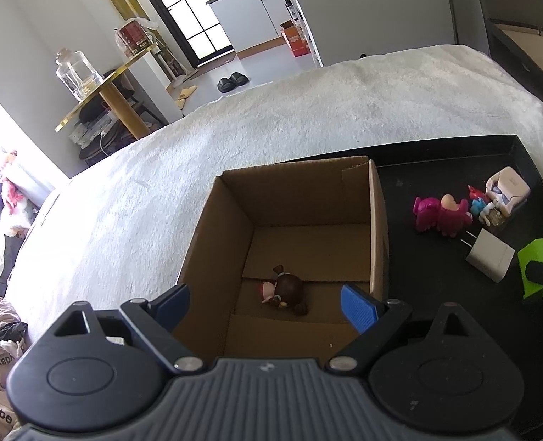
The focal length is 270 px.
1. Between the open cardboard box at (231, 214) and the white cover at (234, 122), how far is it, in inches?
13.7 inches.
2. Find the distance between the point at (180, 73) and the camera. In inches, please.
106.8 inches.
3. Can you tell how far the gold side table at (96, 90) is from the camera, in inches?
25.2 inches.
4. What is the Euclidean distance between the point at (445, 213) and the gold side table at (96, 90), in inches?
37.1 inches.
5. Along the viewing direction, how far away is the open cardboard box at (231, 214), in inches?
10.9 inches.
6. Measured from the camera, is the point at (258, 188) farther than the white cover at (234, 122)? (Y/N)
N.
